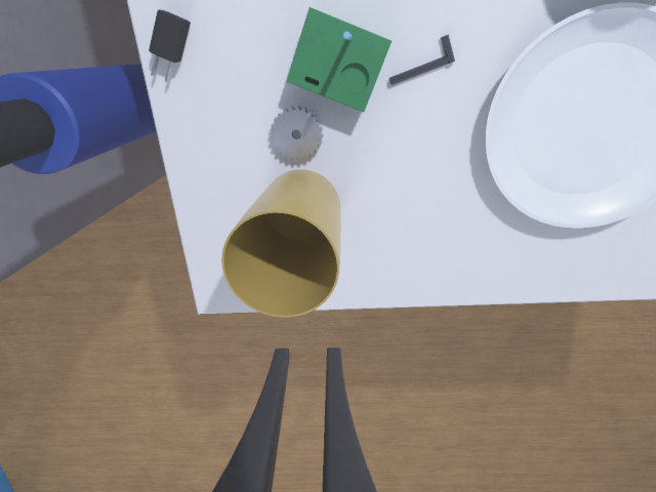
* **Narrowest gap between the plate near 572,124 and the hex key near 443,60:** 4.2 centimetres
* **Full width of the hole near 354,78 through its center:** 2.4 centimetres
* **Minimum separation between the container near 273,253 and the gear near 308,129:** 1.0 centimetres
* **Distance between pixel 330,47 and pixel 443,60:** 9.5 centimetres
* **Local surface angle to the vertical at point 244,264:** 1 deg
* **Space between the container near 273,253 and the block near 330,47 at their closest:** 6.8 centimetres
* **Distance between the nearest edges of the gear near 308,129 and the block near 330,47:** 1.8 centimetres
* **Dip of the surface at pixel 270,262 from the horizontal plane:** 88 deg
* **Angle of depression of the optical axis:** 66 deg
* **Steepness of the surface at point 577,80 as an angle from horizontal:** 0 deg
